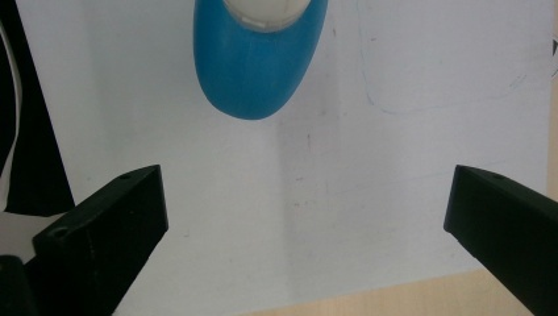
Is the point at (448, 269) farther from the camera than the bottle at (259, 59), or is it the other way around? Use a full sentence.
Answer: Of the two, the point at (448, 269) and the bottle at (259, 59), the farther is the point at (448, 269).
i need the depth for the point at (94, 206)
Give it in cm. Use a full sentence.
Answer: In this image, the depth of the point at (94, 206) is roughly 6.9 cm.
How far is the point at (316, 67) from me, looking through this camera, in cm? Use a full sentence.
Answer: The distance from the camera to the point at (316, 67) is 27.6 cm.
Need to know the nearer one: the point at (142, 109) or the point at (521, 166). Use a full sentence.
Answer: Of the point at (521, 166) and the point at (142, 109), the one nearer the lens is the point at (142, 109).
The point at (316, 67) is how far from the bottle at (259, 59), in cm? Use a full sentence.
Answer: The vector from the bottle at (259, 59) to the point at (316, 67) has a length of 17.8 cm.
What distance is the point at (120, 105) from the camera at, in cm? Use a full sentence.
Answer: The point at (120, 105) sits 26.6 cm from the camera.
